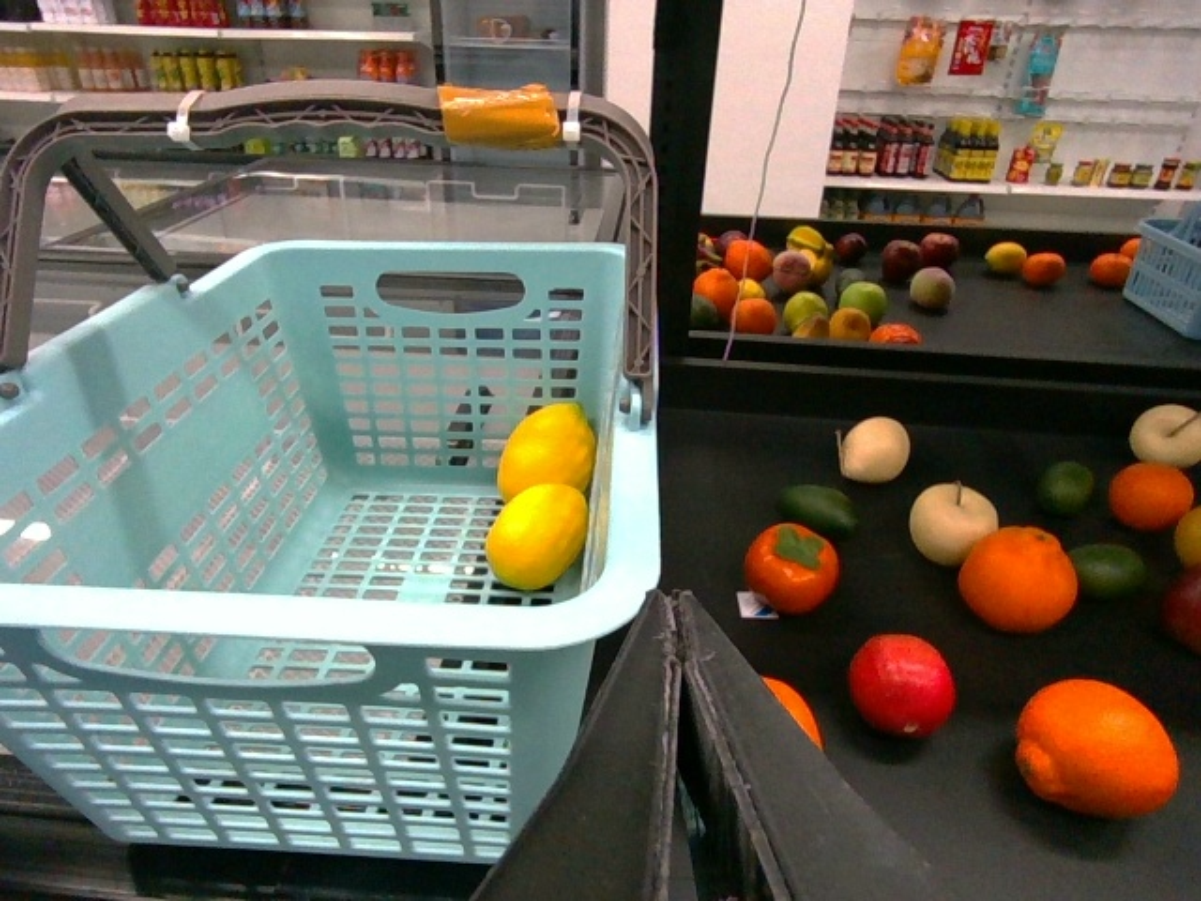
Would you mind estimating how wide the bright yellow oval lemon at column 535, row 535 is?
7.8 cm

If I drew a straight line from the bright yellow oval lemon at column 535, row 535 to the light blue basket at column 344, row 389, how long would it be?
20.4 cm

